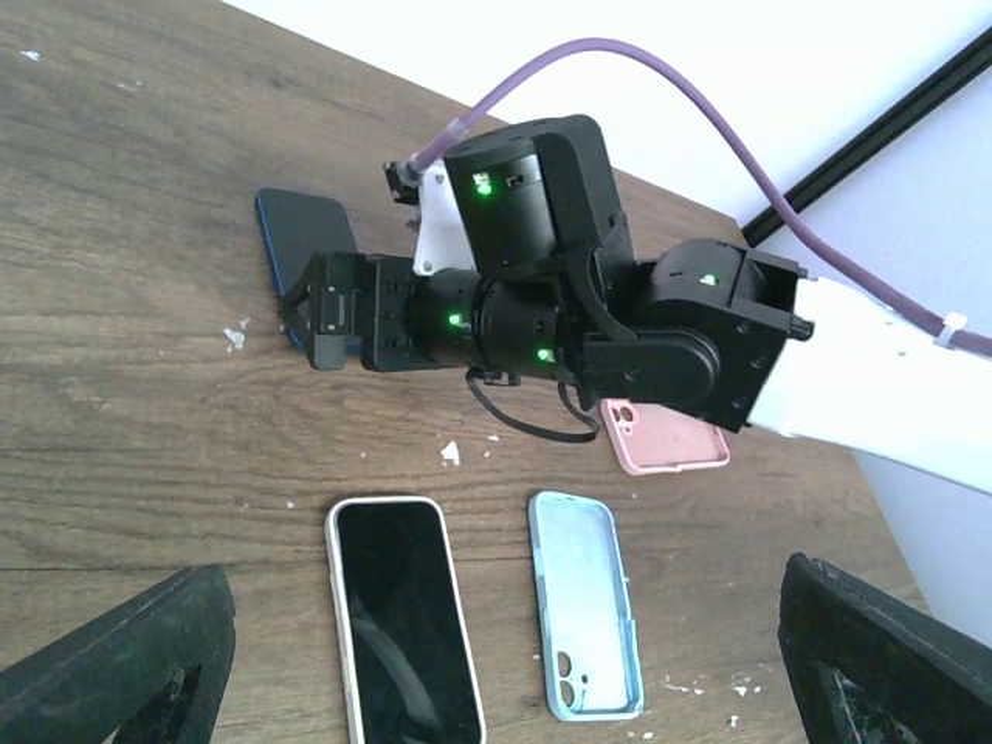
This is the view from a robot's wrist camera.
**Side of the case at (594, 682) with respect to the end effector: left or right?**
That's right.

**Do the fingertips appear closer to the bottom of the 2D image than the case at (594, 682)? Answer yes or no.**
No.

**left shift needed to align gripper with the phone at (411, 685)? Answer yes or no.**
Yes

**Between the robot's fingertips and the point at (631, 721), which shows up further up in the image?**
In the image, the robot's fingertips appear further up.

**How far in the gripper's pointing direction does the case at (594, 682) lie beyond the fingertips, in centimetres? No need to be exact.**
The case at (594, 682) is 21 cm ahead.

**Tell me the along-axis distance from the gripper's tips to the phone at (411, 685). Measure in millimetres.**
155 mm more.

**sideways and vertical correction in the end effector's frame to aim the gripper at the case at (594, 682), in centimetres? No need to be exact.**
It's 6 cm right and 28 cm down in the gripper's frame.

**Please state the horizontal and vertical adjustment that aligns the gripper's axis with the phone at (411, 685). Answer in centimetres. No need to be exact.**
You'd move 5 cm left and 22 cm down.

